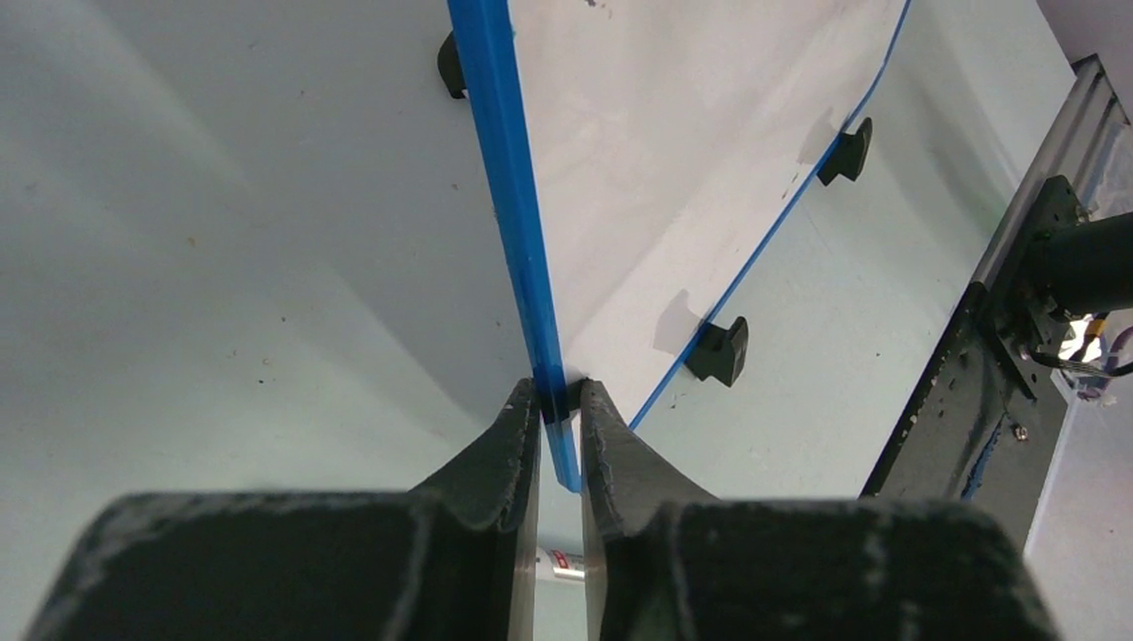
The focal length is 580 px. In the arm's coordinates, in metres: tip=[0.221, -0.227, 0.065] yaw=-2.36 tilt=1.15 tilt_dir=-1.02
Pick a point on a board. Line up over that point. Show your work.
Board: at (668, 160)
Where the gripper would land: (483, 410)
Gap right in the picture ≈ 0.013 m
Gap up in the picture ≈ 0.054 m
Picture right, in the arm's axes = (cos(yaw), sin(yaw)) = (cos(-2.36), sin(-2.36)) = (-0.710, -0.704)
Picture up, in the arm's axes = (-sin(yaw), cos(yaw)) = (0.704, -0.710)
Move = gap right × picture right + gap up × picture up = 0.013 × (-0.710, -0.704) + 0.054 × (0.704, -0.710) = (0.029, -0.047) m
Target = tip + move = (0.221, -0.227) + (0.029, -0.047) = (0.250, -0.274) m
Length of the move = √(0.029² + (-0.047)²) = 0.055 m
Lined up to begin with (within 0.02 m)? 0.055 ≥ 0.02, so no
